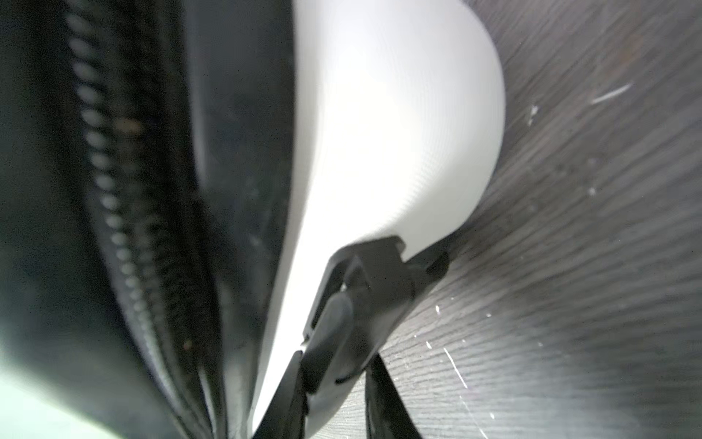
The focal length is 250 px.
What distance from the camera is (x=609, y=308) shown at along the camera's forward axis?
0.223 ft

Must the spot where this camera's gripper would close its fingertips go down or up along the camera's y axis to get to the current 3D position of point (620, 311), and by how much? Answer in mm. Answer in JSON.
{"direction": "up", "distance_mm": 28}

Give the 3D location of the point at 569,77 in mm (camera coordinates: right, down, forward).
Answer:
(67, -39, 71)

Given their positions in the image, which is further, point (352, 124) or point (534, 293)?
point (534, 293)

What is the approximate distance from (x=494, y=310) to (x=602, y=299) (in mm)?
33

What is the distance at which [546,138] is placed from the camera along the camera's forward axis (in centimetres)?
7.7

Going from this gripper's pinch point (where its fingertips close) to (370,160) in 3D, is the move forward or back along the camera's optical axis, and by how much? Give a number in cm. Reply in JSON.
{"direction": "back", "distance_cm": 3.6}

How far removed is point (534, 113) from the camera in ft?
0.261

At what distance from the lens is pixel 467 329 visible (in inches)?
4.24

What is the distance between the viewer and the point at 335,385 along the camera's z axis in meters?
0.073

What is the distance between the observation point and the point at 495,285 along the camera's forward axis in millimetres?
95

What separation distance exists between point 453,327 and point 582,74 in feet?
0.319

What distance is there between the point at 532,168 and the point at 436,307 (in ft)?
0.236

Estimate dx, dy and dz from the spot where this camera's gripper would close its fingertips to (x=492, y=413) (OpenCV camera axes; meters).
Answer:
(0.065, 0.023, 0.006)

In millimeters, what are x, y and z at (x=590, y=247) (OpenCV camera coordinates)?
(73, 7, 70)

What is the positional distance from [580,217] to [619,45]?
0.137ft

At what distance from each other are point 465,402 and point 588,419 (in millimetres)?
47

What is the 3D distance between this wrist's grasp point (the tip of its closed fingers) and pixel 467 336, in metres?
0.060

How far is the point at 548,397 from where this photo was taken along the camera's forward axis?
8.2cm

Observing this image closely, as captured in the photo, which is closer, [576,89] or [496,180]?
[576,89]

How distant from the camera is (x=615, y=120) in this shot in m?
0.064

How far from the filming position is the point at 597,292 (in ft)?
0.229

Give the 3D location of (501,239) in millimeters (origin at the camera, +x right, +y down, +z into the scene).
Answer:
(62, 7, 92)

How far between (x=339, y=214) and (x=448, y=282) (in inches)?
3.13

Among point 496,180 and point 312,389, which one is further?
point 496,180
